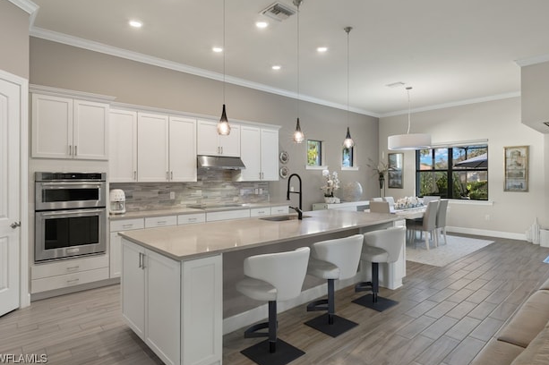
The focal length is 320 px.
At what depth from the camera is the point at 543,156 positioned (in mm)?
6594

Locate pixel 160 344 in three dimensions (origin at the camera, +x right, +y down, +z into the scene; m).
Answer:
(-0.82, 1.17, 2.29)

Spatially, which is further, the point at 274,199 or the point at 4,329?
the point at 274,199

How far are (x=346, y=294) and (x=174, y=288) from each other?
2348 mm

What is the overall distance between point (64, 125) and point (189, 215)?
196 cm

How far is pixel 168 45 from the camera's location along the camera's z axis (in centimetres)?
442

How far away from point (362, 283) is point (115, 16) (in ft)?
14.3

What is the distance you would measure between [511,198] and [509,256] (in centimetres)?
209

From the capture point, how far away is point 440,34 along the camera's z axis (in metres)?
4.13

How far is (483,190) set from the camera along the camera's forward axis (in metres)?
7.69

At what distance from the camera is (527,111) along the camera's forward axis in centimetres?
497

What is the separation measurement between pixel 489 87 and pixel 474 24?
3.35 m

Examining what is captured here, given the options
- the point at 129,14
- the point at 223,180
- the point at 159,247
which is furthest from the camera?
the point at 223,180

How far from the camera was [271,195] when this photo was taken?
6.63m

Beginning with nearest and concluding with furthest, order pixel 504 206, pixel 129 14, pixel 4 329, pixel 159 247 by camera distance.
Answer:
pixel 159 247
pixel 4 329
pixel 129 14
pixel 504 206

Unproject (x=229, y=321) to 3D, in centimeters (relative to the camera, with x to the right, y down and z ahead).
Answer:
(-40, 125, 286)

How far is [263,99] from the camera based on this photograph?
6.56m

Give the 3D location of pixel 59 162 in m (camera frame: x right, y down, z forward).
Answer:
(-2.56, -0.24, 3.76)

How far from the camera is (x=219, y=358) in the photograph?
226 centimetres

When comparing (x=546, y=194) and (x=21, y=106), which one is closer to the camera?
(x=21, y=106)

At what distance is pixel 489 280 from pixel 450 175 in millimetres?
4518

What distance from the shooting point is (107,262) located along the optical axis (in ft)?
13.3

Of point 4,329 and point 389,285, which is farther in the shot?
point 389,285
